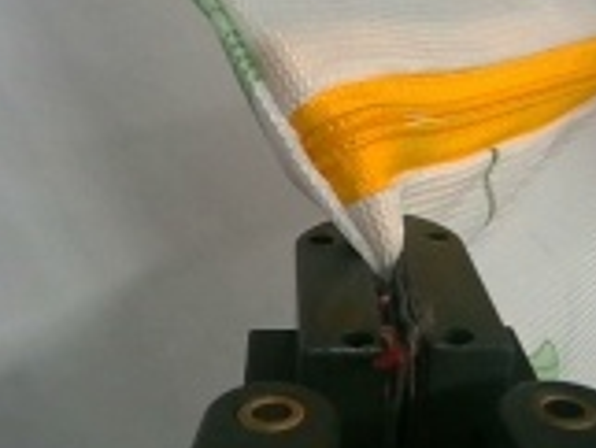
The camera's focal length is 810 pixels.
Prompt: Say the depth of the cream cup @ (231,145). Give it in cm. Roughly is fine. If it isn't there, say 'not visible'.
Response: not visible

